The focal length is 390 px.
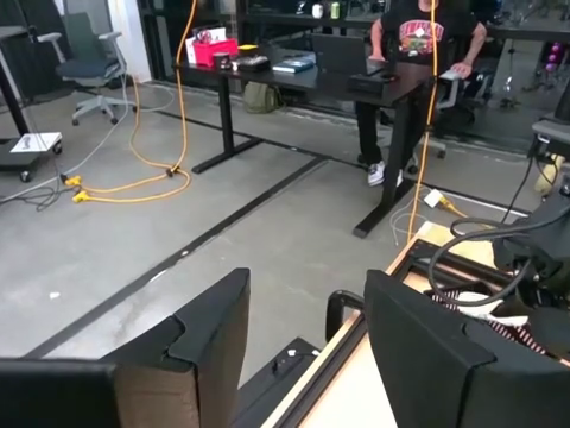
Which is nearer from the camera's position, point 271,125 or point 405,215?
point 405,215

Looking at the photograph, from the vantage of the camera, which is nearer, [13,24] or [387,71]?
[387,71]

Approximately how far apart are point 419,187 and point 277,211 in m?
1.00

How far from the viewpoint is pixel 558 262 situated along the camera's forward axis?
396mm

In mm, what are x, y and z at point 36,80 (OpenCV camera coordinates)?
(-2545, -1367, 3802)

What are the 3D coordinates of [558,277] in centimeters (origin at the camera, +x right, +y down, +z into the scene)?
(29.2, 6.8, 41.7)

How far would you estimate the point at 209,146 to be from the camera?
334.7 cm

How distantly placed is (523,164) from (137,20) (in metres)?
4.33

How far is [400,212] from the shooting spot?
2.45 meters

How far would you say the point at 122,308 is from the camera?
5.827ft

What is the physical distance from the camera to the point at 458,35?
2.61 metres

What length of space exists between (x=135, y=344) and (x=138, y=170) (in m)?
3.15

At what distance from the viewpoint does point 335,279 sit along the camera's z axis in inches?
76.03

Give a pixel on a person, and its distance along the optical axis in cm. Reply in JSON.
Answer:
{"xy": [423, 33], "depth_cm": 257.9}

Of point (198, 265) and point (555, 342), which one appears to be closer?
point (555, 342)

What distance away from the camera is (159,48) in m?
4.75

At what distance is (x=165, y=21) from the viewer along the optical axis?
15.044 ft

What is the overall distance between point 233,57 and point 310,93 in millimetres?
711
